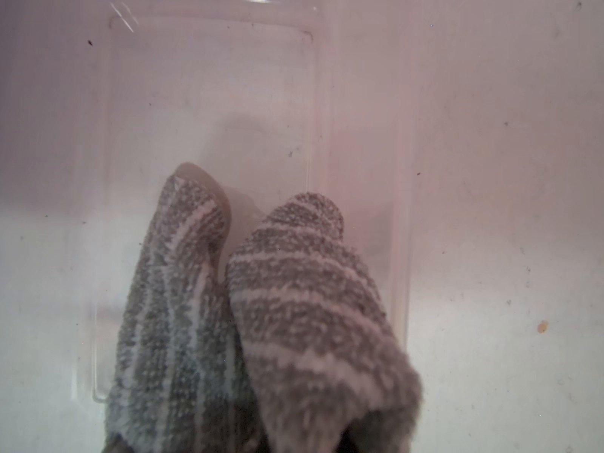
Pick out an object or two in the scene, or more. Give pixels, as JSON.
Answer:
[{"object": "grey striped cloth", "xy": [265, 293]}]

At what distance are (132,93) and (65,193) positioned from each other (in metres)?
0.064

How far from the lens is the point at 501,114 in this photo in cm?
15.1

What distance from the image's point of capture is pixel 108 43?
139mm

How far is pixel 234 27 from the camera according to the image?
0.142 meters

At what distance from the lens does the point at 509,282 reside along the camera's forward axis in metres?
0.152

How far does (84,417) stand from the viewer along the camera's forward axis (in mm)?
144

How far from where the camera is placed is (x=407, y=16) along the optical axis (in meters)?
0.147

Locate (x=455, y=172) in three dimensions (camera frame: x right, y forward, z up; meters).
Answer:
(0.091, 0.151, 0.030)

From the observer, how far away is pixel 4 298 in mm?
140

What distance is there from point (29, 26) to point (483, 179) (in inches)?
10.53

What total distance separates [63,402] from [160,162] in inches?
5.44

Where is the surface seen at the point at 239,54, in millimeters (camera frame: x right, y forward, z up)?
(-35, 142, 90)

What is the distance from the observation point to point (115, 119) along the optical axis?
0.460 ft

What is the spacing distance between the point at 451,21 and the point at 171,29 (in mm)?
161
